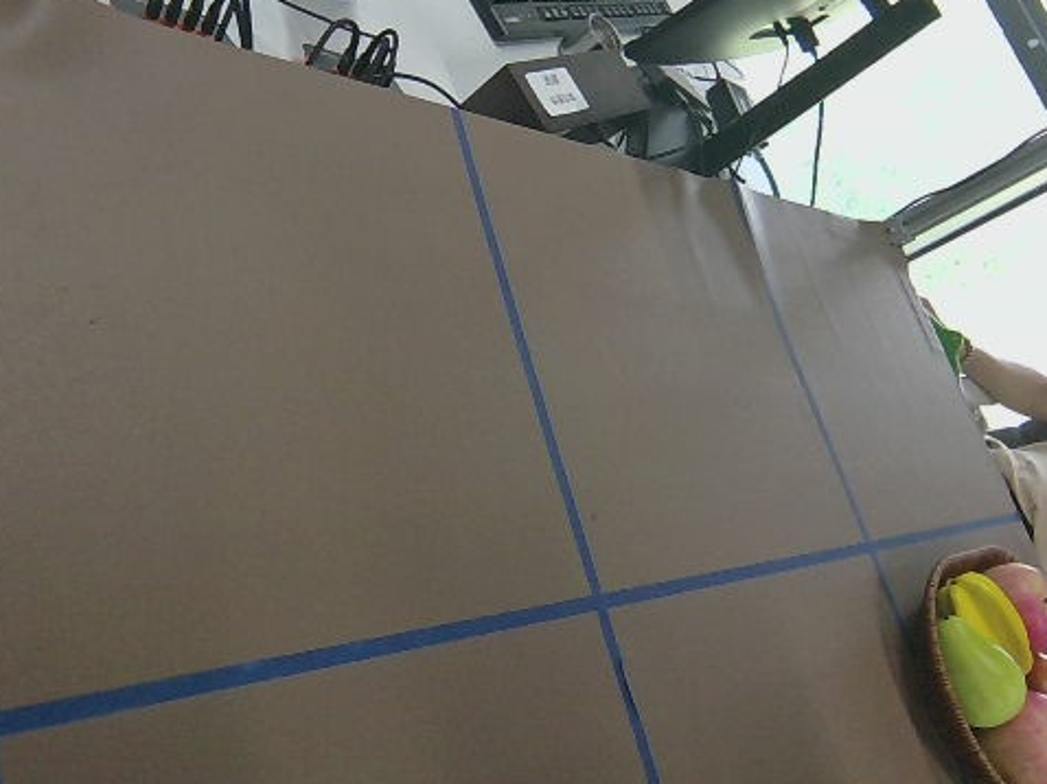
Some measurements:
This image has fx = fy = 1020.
Prompt: Is the width of the green pear over 30 mm? Write 1 for yes and 0 for no.
Response: 1

Prompt: Does the green pear have to move left or right to be centred horizontally in the picture?
Response: Left.

